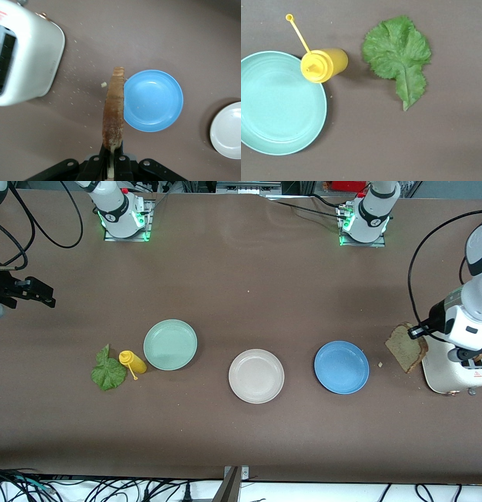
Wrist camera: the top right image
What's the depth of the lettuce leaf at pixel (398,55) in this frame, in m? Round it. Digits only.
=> 0.54
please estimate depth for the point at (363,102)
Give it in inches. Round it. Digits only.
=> 23
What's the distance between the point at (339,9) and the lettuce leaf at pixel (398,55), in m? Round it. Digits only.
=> 0.14
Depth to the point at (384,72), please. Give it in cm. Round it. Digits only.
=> 54
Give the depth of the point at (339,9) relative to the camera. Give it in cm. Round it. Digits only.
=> 55
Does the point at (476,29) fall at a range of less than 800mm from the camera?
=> yes
